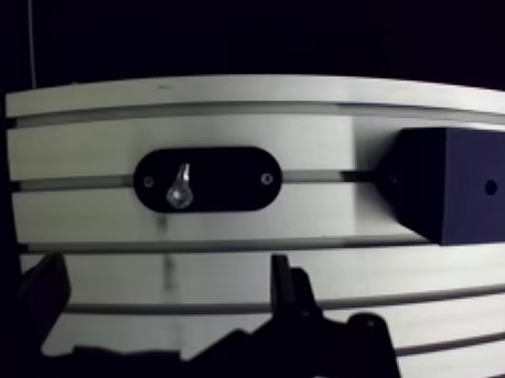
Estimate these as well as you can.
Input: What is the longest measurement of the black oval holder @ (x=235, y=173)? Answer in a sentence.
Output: I'd put the black oval holder @ (x=235, y=173) at 10 cm.
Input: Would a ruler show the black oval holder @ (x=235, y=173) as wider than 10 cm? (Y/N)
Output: N
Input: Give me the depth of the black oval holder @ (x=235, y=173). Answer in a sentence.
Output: I'd say 29 cm.
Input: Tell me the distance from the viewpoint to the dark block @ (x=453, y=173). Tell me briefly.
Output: Somewhere near 24 cm.
